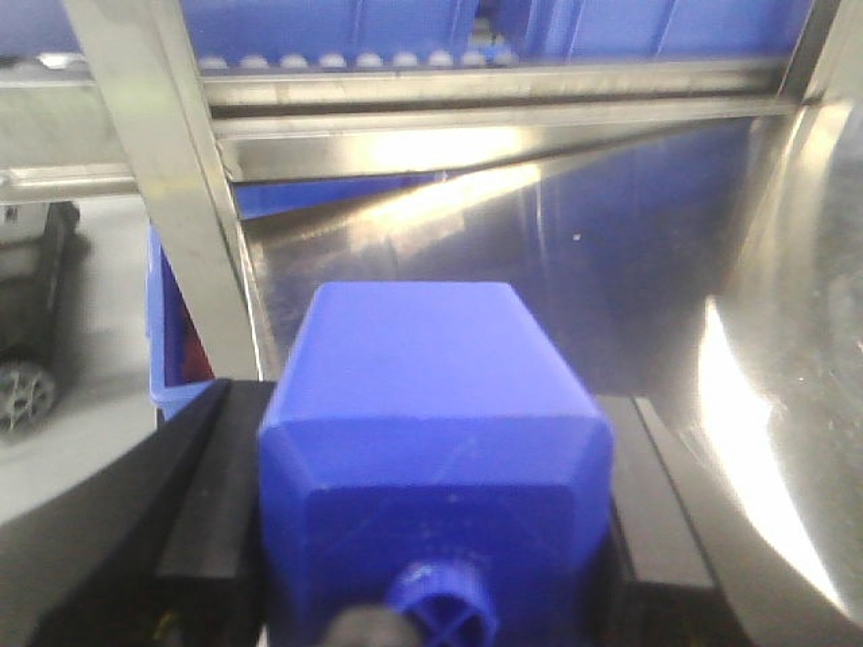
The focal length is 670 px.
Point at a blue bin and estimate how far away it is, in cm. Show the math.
Pixel: (544, 27)
Edges: (496, 29), (801, 29)
Span in the image = 801 - 496 = 305 px
Actual span ≈ 29.0 cm
Distance from the camera = focal length * actual span / span in the image = 670 * 29.0 / 305 = 63.7 cm
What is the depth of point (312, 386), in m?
0.09
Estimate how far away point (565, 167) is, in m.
0.60
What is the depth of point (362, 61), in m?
0.59
